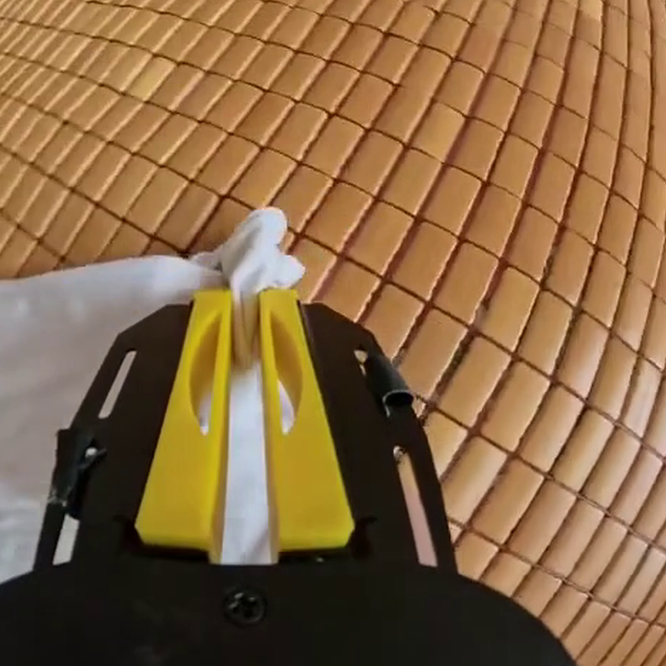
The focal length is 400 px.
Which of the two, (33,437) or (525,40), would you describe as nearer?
(33,437)

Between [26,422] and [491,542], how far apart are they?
25.4cm

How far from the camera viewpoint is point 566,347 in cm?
19.3

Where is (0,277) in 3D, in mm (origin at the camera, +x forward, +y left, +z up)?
(194, 210, 32)

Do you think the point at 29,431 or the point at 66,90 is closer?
the point at 29,431

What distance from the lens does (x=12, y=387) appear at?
18.1cm

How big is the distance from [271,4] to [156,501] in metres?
0.32

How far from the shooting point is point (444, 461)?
186mm

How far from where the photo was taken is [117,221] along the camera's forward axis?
20.2 centimetres

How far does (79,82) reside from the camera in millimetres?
218

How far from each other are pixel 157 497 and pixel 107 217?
19.8 cm

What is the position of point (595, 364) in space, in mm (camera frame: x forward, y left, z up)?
(192, -140, -19)

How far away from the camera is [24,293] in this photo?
0.607 feet

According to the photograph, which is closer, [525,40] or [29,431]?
[29,431]

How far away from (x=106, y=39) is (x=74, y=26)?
0.165 feet

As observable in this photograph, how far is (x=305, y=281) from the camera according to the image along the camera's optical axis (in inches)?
7.78

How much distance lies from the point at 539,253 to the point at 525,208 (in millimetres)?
26

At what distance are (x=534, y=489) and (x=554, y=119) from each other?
21.1cm

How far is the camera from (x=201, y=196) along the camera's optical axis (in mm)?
205

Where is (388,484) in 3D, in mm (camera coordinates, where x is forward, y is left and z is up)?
(71, -11, -27)

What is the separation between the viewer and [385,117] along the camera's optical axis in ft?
0.70
